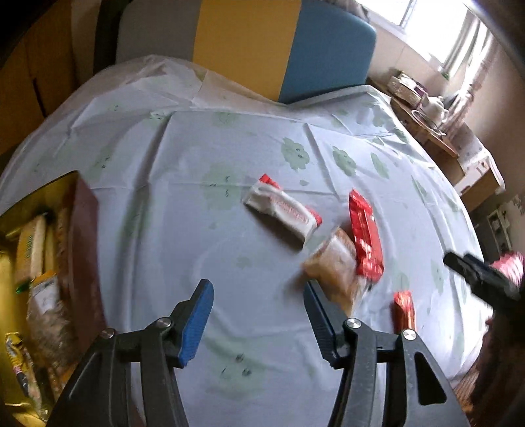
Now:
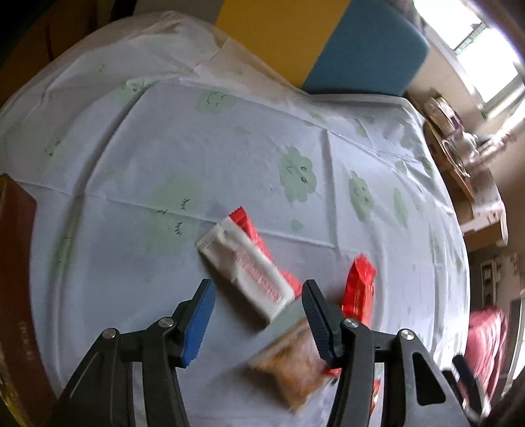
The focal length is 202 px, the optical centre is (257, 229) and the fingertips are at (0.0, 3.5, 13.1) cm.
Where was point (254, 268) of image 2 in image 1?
[284, 203]
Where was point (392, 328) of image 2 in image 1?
[403, 251]
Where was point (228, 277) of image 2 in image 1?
[269, 212]
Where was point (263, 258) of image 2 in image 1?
[289, 197]
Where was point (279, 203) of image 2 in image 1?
[288, 171]
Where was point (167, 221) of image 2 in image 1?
[218, 189]
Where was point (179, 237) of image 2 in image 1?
[228, 198]
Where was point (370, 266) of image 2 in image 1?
[365, 201]
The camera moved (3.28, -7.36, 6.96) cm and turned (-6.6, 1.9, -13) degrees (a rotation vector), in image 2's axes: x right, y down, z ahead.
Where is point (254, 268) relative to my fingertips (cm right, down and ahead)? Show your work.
In image 1: (284, 203)
Lens distortion: small
Without the rotation = (284, 203) rotated by (6.6, -1.9, 13) degrees = (286, 185)
Shift in y = 185 - 268 = -83 px
Pixels from centre = 185 - 229 = -44 px
Depth = (focal length * move down - pixels from centre * move ahead) / shift = (202 * (-7.36) - (-44) * 6.96) / (-83) = (-1486.72 - (-306.24)) / (-83) = -1180.48 / (-83) = 14.2 cm
Right of the camera = (x - centre x) * depth / focal length = (254 - 257) * 14.2 / 202 = -0.2 cm
Down from the camera = (y - centre y) * depth / focal length = (268 - 229) * 14.2 / 202 = 2.7 cm
From the fingertips = (right, down, depth) - fingertips = (-0.2, 2.7, 14.2) - (0.0, 3.5, 13.1) = (-0.2, -0.8, 1.1) cm
Between the fingers? maybe
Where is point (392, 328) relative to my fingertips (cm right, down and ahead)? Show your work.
In image 1: (403, 251)
Lens distortion: too large to triangulate
Estimated depth: about 19.0 cm
Right of the camera: about 17.1 cm
Down from the camera: about 12.5 cm
From the fingertips = (right, down, depth) - fingertips = (17.1, 12.5, 19.0) - (0.0, 3.5, 13.1) = (17.1, 9.0, 5.9) cm
Between the fingers? no
